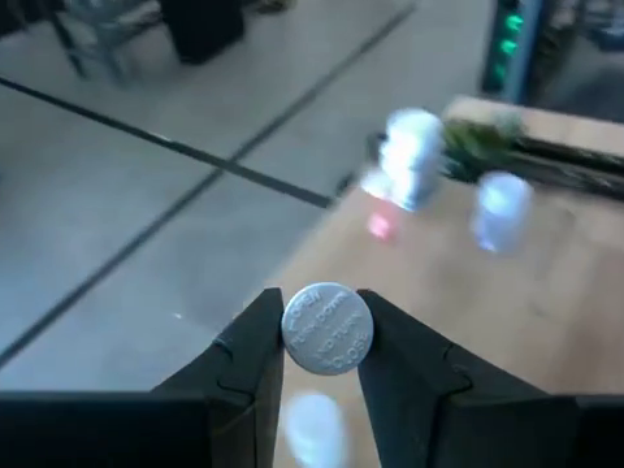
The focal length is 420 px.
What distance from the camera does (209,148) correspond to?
2.33 metres

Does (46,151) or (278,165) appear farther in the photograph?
(46,151)

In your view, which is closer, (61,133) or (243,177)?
(243,177)

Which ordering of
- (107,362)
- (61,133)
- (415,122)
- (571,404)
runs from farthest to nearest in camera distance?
(61,133) → (107,362) → (415,122) → (571,404)

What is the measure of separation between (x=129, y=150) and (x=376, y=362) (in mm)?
2654

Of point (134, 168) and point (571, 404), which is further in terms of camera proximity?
point (134, 168)

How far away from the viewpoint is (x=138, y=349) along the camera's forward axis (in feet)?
4.84

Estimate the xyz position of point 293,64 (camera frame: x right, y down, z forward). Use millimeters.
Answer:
(-135, -1177, 2921)

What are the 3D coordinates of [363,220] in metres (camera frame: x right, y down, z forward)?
(0.049, -0.013, 0.416)

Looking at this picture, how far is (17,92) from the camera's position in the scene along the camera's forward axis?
3225 mm

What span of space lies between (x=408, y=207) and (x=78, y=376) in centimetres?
146.7

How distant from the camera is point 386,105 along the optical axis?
2.37 m

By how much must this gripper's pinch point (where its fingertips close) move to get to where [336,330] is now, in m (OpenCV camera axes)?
(0.001, -0.001, -0.027)

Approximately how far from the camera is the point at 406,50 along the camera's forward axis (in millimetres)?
2822

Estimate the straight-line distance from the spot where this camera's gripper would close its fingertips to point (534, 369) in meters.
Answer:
0.42

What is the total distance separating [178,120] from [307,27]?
1417mm

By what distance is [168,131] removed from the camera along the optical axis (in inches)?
99.41

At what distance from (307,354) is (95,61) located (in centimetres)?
419.1

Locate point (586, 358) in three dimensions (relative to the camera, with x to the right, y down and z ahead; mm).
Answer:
(284, 129, 448)

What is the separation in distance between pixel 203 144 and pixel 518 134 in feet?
6.47

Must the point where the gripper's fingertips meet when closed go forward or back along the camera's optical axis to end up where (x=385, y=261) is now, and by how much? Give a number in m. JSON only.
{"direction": "forward", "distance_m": 0.268}

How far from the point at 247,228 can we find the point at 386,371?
1771 millimetres

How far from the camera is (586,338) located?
462mm

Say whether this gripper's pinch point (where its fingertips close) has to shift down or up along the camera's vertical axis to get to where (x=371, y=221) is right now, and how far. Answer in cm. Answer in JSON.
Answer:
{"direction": "up", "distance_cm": 3.2}

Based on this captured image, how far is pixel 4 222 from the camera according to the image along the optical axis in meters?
2.12

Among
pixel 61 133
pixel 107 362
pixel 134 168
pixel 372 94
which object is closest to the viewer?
pixel 107 362

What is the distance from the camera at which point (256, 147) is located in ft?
7.41
